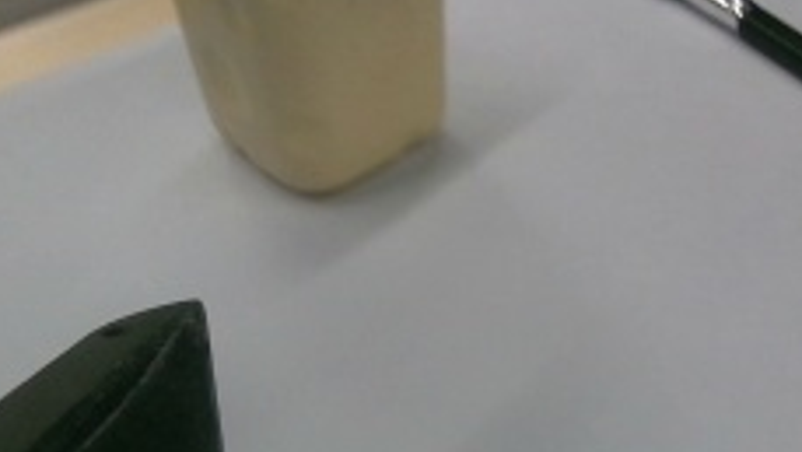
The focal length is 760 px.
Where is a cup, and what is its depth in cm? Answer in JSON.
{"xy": [299, 12], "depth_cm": 24.4}
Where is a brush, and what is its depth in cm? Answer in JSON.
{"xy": [754, 15], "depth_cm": 39.0}
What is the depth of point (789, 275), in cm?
28.1
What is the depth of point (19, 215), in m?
0.296
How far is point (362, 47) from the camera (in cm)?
26.7
